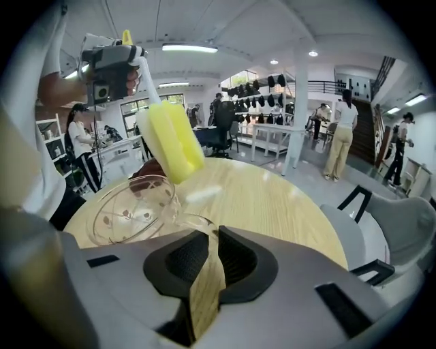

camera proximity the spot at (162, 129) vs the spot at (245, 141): The spot at (162, 129)
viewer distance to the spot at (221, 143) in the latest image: 181 cm
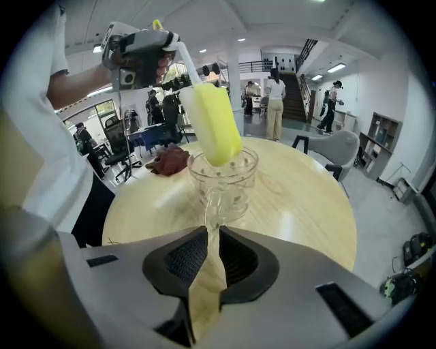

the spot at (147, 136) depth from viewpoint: 168 cm
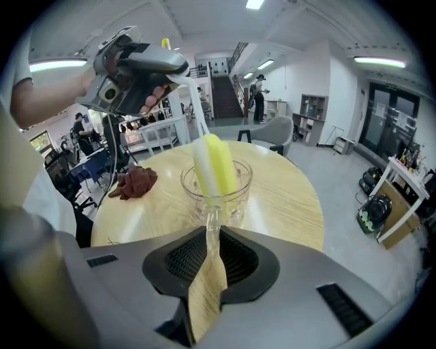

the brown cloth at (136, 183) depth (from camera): 22 cm
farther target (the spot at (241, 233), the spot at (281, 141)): The spot at (281, 141)
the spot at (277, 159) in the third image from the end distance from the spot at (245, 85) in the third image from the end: 219 cm
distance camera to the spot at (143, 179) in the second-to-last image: 26 cm
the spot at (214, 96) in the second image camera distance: 9 cm
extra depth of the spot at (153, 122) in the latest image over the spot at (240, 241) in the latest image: 202 cm
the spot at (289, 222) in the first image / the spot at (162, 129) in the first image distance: 22 cm
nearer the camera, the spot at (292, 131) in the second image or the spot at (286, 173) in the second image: The spot at (286, 173) in the second image
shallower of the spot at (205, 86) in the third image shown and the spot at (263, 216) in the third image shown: The spot at (263, 216) in the third image shown
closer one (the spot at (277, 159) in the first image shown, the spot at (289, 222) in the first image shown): The spot at (289, 222) in the first image shown
